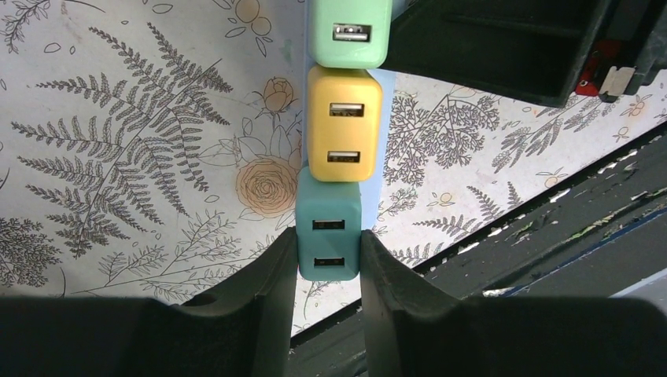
> Ignore everything else; how wide is the teal plug at x=327, y=199?
around 24 millimetres
> So how long's the teal plug at x=327, y=199?
around 40 millimetres
> How much is the distance from the yellow plug at x=344, y=89 to the blue power strip at x=371, y=190?
around 78 millimetres
